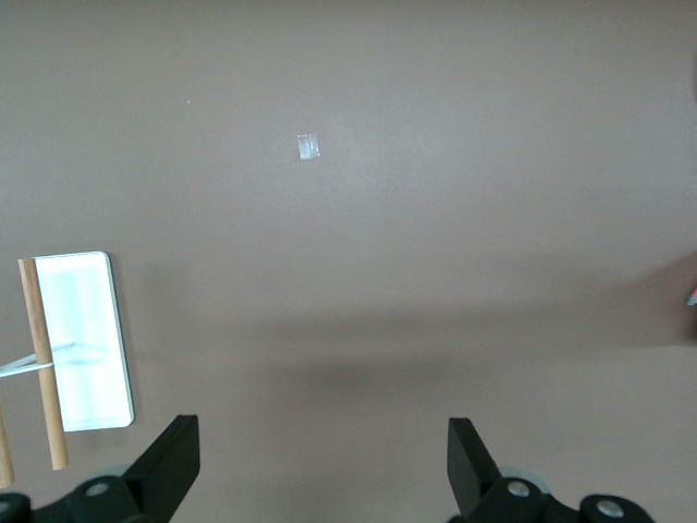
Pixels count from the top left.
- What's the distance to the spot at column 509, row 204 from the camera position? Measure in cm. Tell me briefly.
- 53.5 cm from the camera.
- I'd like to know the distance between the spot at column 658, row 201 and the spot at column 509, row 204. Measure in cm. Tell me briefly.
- Looks like 18.8 cm.
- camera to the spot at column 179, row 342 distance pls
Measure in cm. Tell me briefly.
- Looks like 56.6 cm.
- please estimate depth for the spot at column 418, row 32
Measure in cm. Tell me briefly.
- Somewhere near 51.8 cm.
